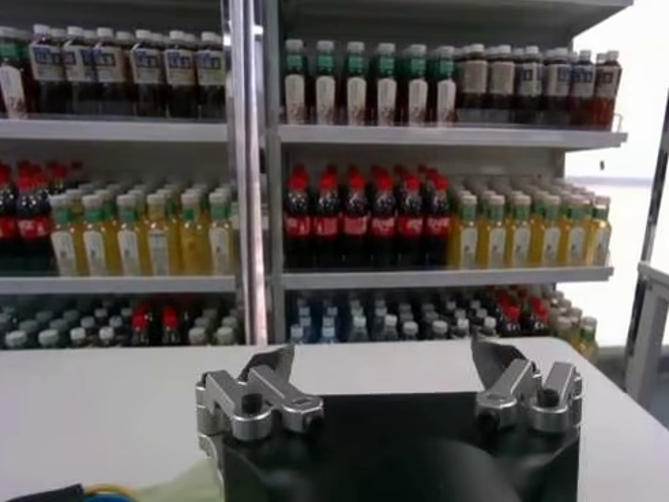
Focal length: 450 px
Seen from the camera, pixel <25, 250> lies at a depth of 112.9 cm.
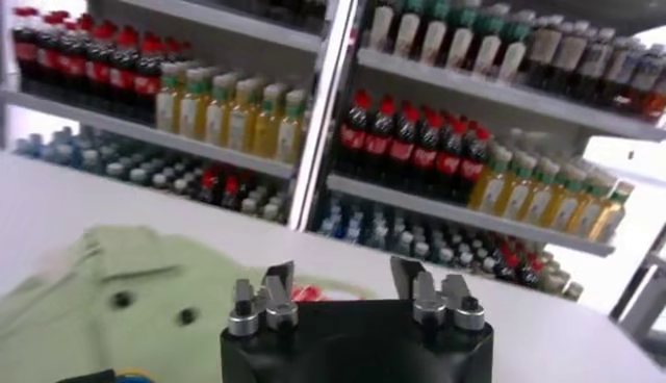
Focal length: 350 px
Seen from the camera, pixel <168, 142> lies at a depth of 99.7 cm.
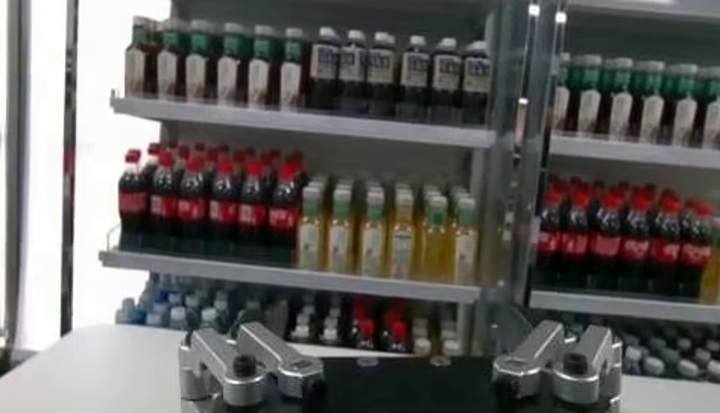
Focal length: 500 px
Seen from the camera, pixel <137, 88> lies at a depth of 116.5 cm.
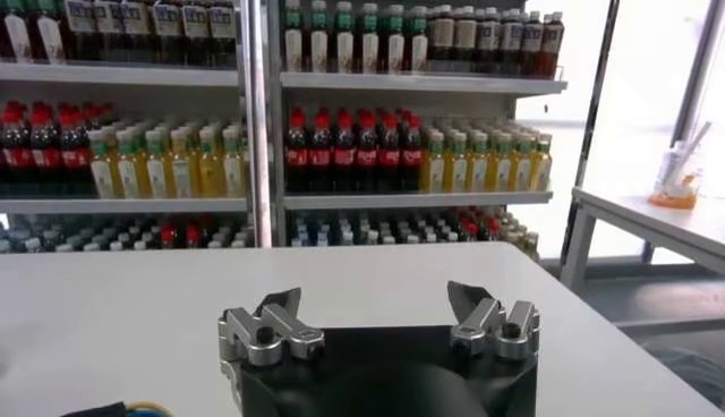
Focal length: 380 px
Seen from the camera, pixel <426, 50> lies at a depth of 112.3 cm.
